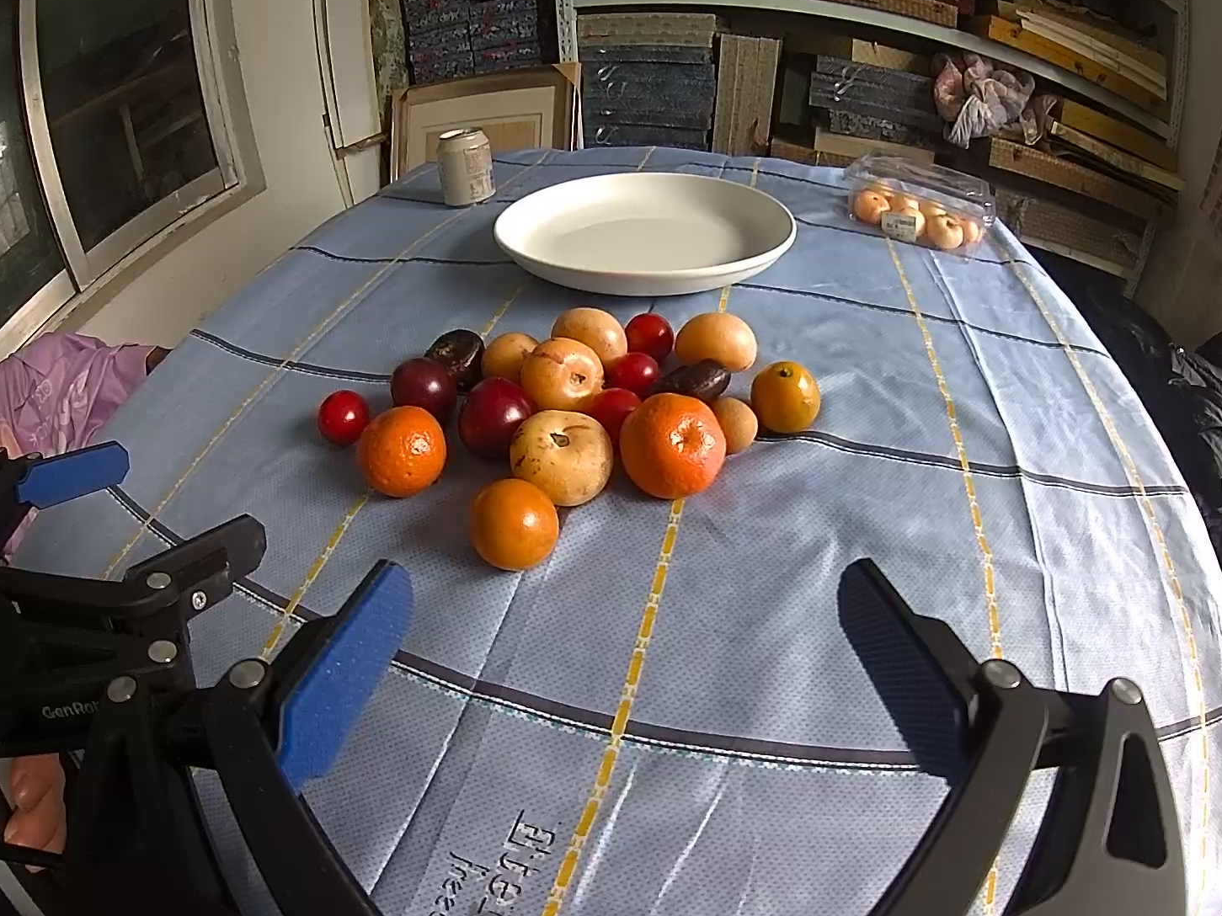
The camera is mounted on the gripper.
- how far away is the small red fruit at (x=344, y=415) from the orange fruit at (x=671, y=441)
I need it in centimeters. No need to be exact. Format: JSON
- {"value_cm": 18}
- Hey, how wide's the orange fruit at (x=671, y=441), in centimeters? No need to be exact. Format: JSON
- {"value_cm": 5}
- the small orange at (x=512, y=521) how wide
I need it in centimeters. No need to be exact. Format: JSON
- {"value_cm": 4}
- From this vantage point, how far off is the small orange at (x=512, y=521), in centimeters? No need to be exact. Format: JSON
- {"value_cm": 20}
